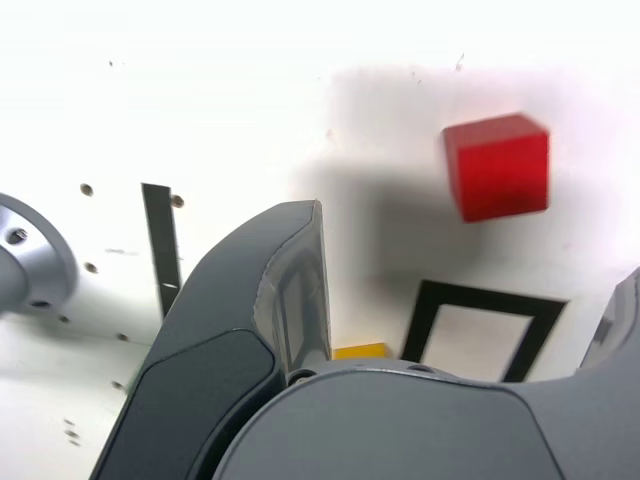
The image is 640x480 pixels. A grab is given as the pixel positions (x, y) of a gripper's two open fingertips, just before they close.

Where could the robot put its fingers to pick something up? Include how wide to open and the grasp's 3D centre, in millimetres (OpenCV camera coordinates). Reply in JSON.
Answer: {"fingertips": [[428, 171], [551, 149]], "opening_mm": 62, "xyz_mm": [91, -42, 207]}

